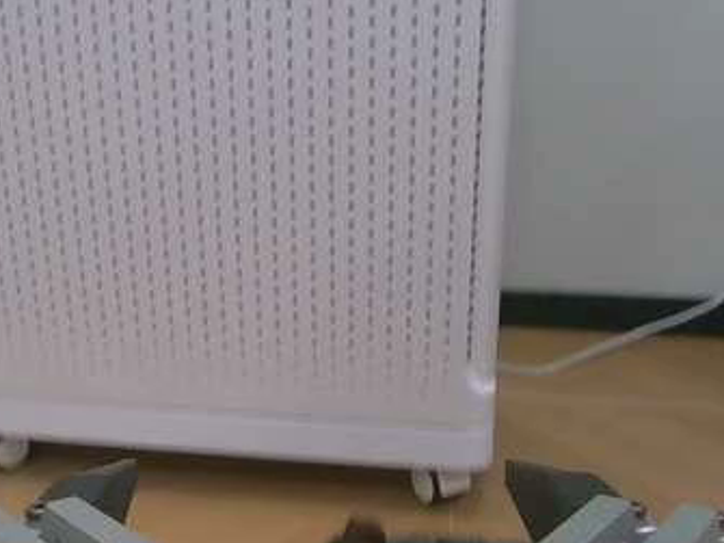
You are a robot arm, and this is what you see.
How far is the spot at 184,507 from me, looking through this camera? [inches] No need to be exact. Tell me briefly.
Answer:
From the viewpoint of this photo, the spot at 184,507 is 33 in away.
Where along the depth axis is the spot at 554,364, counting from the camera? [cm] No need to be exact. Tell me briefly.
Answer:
The spot at 554,364 has a depth from the camera of 119 cm.
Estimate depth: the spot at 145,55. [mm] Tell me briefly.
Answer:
In this image, the depth of the spot at 145,55 is roughly 727 mm.
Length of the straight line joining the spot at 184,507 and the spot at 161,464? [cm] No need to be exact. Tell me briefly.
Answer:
From the spot at 184,507 to the spot at 161,464 it is 9 cm.
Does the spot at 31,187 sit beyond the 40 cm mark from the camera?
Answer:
yep
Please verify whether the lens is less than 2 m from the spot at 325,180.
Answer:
yep
